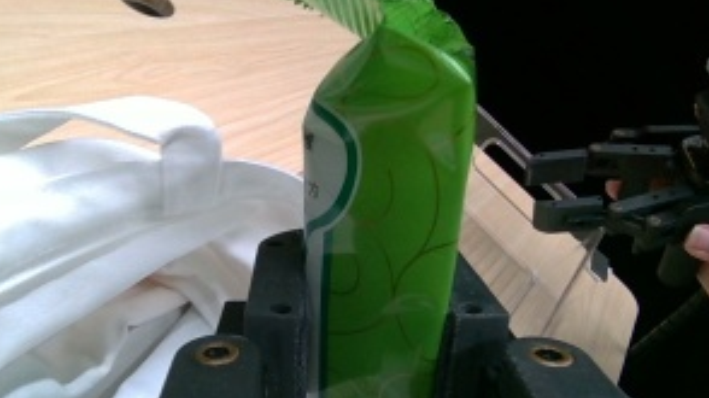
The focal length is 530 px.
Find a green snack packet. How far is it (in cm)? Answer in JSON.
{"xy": [391, 112], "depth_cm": 7.0}
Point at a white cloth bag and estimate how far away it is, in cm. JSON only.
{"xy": [25, 264], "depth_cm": 18.7}
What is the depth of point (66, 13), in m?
0.386
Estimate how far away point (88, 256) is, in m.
0.204
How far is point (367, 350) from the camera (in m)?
0.086
